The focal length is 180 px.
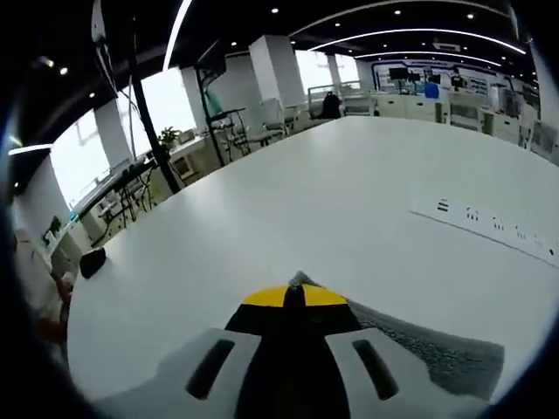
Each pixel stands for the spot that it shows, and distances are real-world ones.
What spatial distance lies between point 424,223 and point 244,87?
508.0cm

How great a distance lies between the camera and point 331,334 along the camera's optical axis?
55 millimetres

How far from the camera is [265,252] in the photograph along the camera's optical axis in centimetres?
17.9

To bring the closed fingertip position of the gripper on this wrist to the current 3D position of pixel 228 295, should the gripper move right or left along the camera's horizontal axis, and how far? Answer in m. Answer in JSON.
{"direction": "left", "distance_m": 0.065}

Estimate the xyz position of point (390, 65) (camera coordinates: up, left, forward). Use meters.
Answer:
(4.999, -3.661, 4.496)

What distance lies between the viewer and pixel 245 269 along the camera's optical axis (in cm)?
16.5

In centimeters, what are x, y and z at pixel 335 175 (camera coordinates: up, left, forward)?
(4.6, -7.4, 28.7)

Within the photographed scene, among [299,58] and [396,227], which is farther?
[299,58]

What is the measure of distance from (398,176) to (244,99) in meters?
4.885

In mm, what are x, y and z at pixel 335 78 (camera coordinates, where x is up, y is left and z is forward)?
(4222, -1566, 5052)

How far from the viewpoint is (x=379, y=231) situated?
0.540 feet

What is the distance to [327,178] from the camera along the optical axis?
0.282 metres

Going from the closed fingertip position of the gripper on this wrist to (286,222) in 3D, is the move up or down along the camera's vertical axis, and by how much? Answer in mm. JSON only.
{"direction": "up", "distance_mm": 34}

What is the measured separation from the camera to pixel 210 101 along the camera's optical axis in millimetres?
1350

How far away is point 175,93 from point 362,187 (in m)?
4.814

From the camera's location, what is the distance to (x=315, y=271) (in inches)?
5.78

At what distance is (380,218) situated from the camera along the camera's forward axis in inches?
7.05

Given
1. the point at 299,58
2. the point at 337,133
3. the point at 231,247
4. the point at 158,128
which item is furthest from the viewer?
the point at 299,58

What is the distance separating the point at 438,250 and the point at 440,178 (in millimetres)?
150

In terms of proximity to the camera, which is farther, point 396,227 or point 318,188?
point 318,188

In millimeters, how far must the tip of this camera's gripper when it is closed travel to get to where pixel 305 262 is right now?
31

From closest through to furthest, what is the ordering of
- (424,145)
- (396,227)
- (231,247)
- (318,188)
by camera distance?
1. (396,227)
2. (231,247)
3. (318,188)
4. (424,145)

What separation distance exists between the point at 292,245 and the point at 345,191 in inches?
4.31

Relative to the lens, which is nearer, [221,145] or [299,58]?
[221,145]

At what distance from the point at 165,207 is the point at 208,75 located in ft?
5.169

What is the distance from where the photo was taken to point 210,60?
1161mm

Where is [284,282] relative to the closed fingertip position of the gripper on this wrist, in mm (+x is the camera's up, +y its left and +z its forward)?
(-11, 15, 17)
